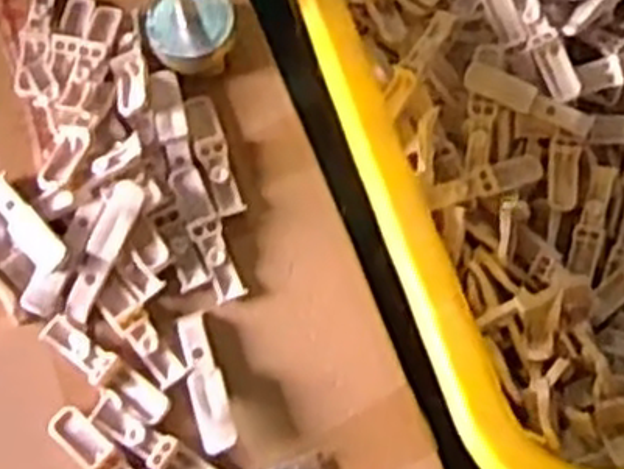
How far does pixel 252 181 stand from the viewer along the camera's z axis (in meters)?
0.76

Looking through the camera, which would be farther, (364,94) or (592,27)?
(592,27)

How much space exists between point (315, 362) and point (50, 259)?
7.77 inches

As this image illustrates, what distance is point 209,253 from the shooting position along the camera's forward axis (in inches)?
28.45

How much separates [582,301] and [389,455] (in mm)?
207

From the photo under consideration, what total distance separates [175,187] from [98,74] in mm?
116

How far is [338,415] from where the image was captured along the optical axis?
0.68 m

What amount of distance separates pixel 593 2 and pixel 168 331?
0.43 meters

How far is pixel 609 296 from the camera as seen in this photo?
2.531 ft

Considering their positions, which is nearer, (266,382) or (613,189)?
(266,382)

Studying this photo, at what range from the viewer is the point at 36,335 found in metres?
0.72

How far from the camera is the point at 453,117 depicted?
2.715 feet

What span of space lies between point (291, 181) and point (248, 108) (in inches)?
2.82

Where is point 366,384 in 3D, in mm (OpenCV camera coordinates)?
(36, 99, 684)

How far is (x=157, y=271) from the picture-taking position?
718mm

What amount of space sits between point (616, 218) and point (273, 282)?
28.8 cm

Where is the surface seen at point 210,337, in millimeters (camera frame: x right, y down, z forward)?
(-68, 70, 704)

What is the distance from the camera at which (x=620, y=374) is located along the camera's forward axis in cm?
74.7

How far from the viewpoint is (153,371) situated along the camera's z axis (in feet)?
2.27

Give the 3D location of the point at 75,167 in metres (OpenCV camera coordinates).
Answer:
(-0.167, -0.048, 0.736)

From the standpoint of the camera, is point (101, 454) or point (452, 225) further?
point (452, 225)
